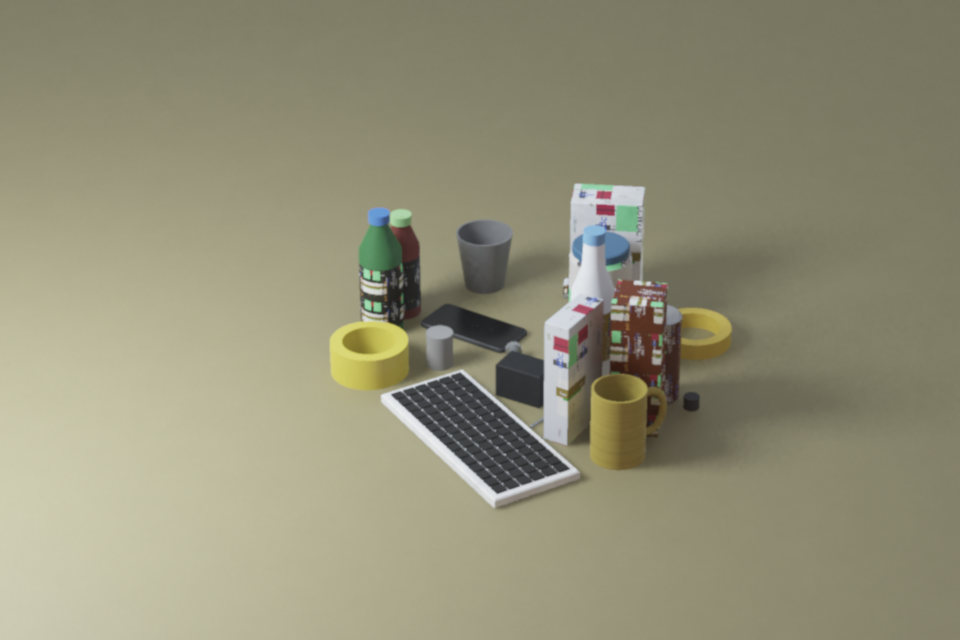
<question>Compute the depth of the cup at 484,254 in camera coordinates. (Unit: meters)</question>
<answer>3.50 meters</answer>
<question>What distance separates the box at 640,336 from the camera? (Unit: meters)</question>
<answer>3.13 meters</answer>
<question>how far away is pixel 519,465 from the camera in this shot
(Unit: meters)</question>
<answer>3.12 meters</answer>
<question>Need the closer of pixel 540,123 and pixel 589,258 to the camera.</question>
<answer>Pixel 589,258</answer>
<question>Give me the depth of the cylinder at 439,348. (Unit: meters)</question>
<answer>3.34 meters</answer>
